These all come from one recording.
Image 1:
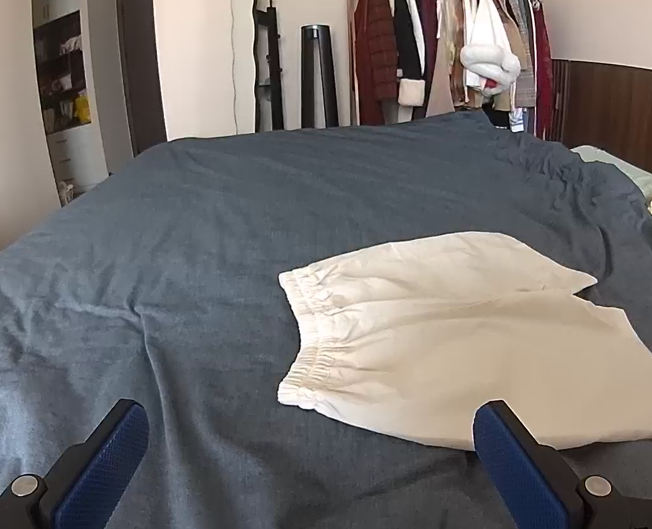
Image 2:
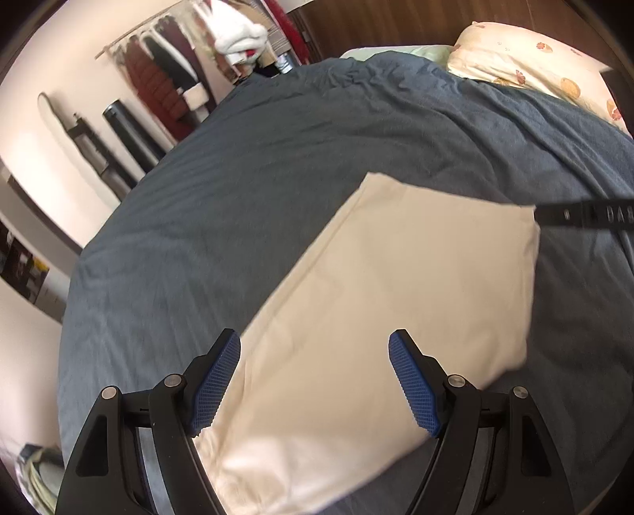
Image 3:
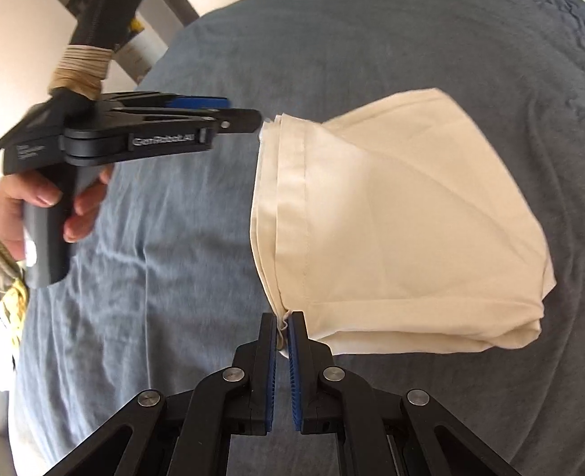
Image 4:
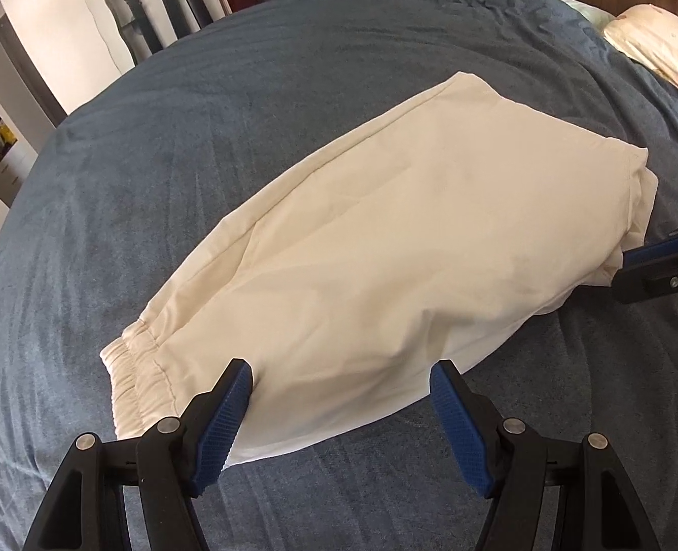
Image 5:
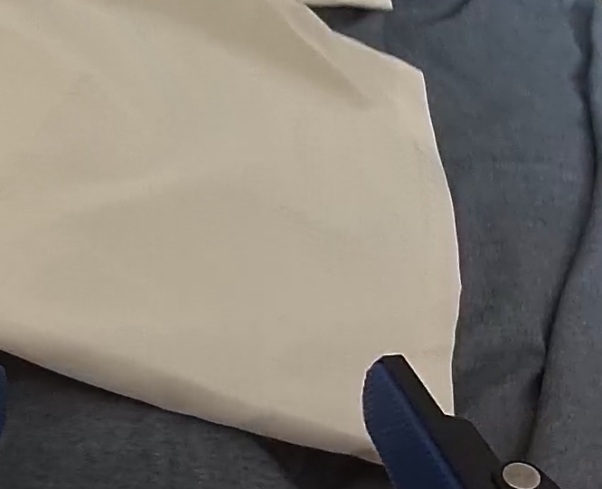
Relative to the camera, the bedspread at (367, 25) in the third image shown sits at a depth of 1.3ft.
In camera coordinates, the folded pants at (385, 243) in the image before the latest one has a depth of 0.6ft.
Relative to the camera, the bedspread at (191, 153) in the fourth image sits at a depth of 1.0ft.
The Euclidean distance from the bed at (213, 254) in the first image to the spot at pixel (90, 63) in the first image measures 11.4ft.
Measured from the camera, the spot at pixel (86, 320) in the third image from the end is 1.1ft away.
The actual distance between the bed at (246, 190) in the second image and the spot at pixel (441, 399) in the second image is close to 1.4ft.
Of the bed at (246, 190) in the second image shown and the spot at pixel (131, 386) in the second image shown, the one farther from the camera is the bed at (246, 190) in the second image shown.
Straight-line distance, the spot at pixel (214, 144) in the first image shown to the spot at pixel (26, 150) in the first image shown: 5.8ft.
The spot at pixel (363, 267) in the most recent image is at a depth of 0.6ft.
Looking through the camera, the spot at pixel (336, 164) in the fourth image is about 0.7ft away.
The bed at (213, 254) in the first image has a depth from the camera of 2.0ft.
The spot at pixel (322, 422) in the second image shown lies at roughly 0.6ft from the camera.
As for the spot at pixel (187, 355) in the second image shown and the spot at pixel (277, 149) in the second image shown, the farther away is the spot at pixel (277, 149) in the second image shown.
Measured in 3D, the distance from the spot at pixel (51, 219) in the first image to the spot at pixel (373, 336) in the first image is 3.0ft.
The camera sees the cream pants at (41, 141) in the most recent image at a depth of 0.6ft.
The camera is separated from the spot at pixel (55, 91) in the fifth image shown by 0.6ft.
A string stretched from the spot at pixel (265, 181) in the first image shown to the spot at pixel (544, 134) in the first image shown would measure 5.0ft.
